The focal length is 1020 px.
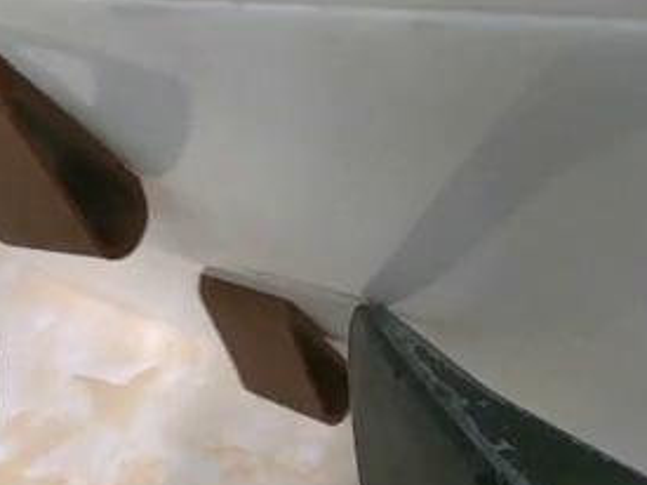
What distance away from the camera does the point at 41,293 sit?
0.286 meters

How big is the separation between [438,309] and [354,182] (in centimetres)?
3.4

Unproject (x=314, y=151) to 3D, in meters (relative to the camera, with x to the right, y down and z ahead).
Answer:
(-0.001, -0.010, 0.108)

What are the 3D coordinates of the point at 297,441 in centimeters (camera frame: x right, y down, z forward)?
(-0.7, 4.5, 23.3)

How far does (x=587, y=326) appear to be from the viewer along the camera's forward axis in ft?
0.402

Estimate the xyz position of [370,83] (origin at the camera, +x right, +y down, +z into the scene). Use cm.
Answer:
(0.4, -1.4, 9.0)

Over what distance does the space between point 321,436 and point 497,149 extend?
150 mm

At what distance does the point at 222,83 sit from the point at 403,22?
1.06 inches

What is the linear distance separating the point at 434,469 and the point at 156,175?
0.055 metres

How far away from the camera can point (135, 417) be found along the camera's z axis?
25.4 cm

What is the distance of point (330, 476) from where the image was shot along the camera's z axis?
225mm

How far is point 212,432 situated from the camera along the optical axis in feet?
0.797

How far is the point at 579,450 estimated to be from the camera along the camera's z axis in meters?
0.097

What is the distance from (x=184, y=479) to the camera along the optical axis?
0.790 feet

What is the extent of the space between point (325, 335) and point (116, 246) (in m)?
0.054

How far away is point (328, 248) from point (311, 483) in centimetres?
10.7

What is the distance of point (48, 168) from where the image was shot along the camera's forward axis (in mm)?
122

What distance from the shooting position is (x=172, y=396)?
0.252m
